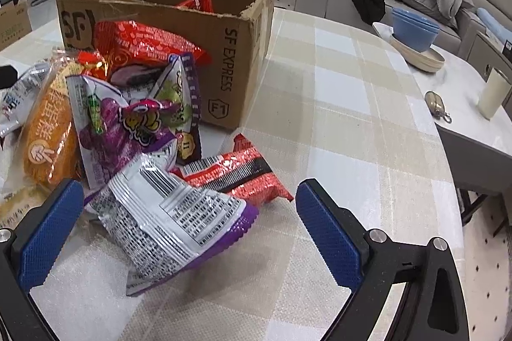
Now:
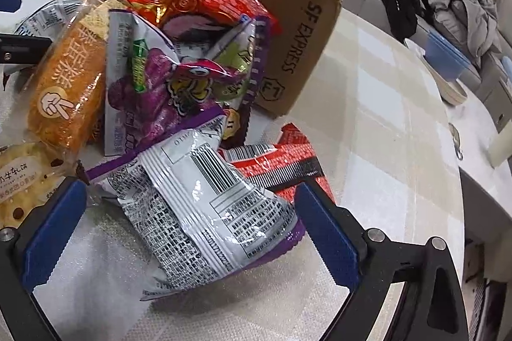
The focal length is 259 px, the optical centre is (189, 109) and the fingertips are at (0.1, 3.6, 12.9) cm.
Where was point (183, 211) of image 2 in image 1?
[139, 214]
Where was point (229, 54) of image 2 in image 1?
[166, 89]
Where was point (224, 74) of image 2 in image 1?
[161, 107]
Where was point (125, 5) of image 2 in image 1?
[81, 66]
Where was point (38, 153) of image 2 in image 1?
[37, 194]
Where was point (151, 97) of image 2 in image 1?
[110, 135]
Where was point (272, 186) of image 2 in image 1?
[222, 188]
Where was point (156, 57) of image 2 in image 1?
[108, 104]
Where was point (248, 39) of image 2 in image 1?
[177, 74]
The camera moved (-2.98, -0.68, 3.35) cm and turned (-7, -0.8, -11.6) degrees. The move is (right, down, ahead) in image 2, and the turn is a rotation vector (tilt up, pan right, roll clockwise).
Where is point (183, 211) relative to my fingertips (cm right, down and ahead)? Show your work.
In image 1: (139, 214)
Lens distortion: too large to triangulate
Estimated depth ≈ 9.5 cm
Right of the camera ≈ -0.2 cm
Down from the camera ≈ 4.0 cm
From the fingertips = (right, down, depth) − fingertips = (-0.2, 4.0, 9.5) − (0.1, 3.6, 12.9) = (-0.3, 0.4, -3.4) cm
Would closing now pinch that exact spot? maybe
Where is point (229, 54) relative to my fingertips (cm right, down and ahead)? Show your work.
In image 1: (166, 89)
Lens distortion: small
With the camera's turn undone = (166, 89) rotated by (7, 0.8, 11.6) degrees = (177, 53)
Shift in x = 177 − 229 = -52 px
Pixels from centre = 177 − 189 = -12 px
Depth = (focal length × move right − pixels from centre × move ahead) / shift = (259 × (-2.98) − (-12) × 3.35) / (-52) = (-771.82 − (-40.2)) / (-52) = -731.62 / (-52) = 14.1 cm
Right of the camera = (x − centre x) × depth / focal length = (229 − 189) × 14.1 / 259 = 2.2 cm
Down from the camera = (y − centre y) × depth / focal length = (54 − 109) × 14.1 / 259 = -3.0 cm
From the fingertips = (right, down, depth) − fingertips = (2.2, -3.0, 14.1) − (0.1, 3.6, 12.9) = (2.1, -6.6, 1.2) cm
Would closing now pinch that exact spot? no
